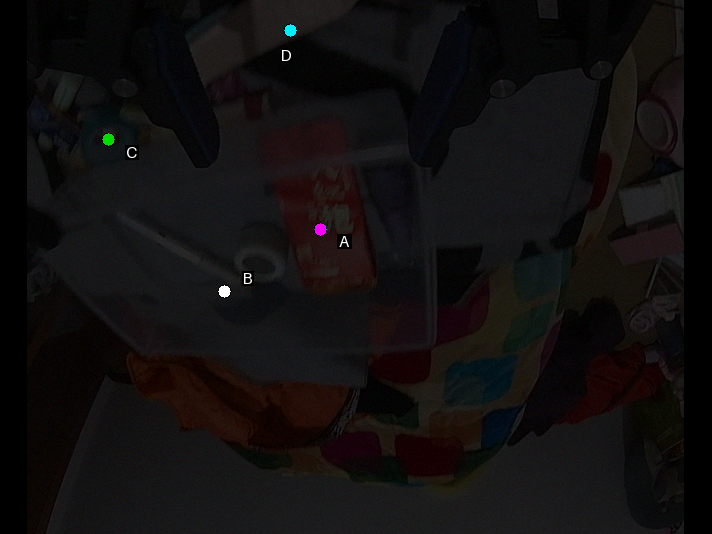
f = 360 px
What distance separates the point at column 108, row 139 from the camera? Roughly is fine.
18 centimeters
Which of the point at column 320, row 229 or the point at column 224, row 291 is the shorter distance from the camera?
the point at column 320, row 229
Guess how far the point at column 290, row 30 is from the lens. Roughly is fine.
14 centimeters
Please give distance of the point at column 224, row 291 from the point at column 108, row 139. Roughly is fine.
17 centimeters
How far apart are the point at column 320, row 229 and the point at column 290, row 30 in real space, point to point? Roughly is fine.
13 centimeters
